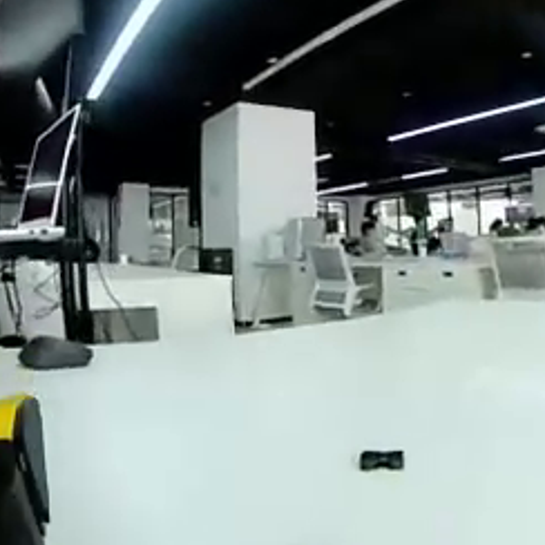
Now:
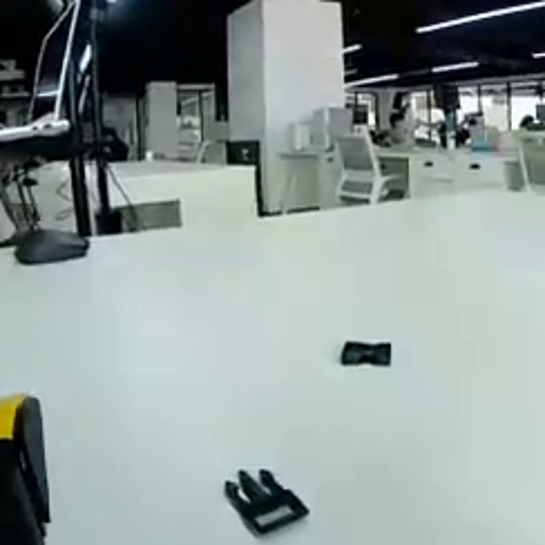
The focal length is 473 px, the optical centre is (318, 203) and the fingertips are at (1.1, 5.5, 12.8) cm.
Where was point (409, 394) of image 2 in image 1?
[427, 491]
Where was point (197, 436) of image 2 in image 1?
[250, 534]
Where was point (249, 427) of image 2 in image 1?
[294, 525]
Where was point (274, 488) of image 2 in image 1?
out of view
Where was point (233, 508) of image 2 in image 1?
out of view
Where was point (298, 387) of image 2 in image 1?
[329, 490]
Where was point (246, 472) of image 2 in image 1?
out of view
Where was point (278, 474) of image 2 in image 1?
out of view
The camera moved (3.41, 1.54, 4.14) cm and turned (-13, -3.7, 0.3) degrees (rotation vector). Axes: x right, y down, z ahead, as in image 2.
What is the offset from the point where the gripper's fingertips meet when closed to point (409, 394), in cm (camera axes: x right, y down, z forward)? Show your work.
Same point in image 1: (427, 491)
Lens distortion: too large to triangulate
Depth by eye ≈ 21.6 cm
Right of the camera ≈ 4.5 cm
Down from the camera ≈ 9.4 cm
From the fingertips = (right, down, depth) - fingertips = (4.5, 9.4, 21.6) - (1.1, 5.5, 12.8) = (3.4, 3.9, 8.8) cm
Between the fingers? no
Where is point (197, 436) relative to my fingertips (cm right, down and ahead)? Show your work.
Same point in image 1: (250, 534)
Lens distortion: large, but it has little effect on this depth
Without the rotation = (250, 534) rotated by (13, 3.7, -0.3) degrees = (288, 393)
Disparity in x = 288 - 197 = 91 px
Pixels from centre = 288 - 318 = -30 px
Depth = (focal length × move right - pixels from centre × move ahead) / disparity = (473 × 3.41 - (-30) × 4.14) / 91 = (1612.93 - (-124.2)) / 91 = 1737.13 / 91 = 19.1 cm
Right of the camera ≈ -5.4 cm
Down from the camera ≈ 10.6 cm
From the fingertips = (right, down, depth) - fingertips = (-5.4, 10.6, 19.1) - (1.1, 5.5, 12.8) = (-6.5, 5.1, 6.3) cm
Between the fingers? no
